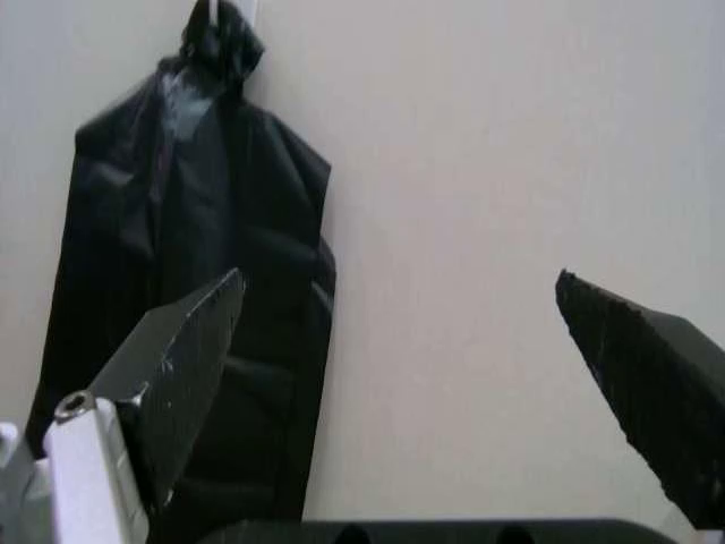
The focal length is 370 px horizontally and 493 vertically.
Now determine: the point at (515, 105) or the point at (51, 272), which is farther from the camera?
the point at (51, 272)
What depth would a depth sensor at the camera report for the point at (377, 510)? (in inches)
roughly 15.9 in
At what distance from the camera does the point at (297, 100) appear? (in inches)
roughly 15.3 in
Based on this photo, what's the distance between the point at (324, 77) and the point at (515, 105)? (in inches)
roughly 7.6 in
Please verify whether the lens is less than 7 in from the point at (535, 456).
no
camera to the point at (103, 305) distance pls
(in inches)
roughly 15.6 in
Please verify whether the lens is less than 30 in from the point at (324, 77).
yes
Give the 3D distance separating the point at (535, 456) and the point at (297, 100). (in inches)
roughly 14.7 in
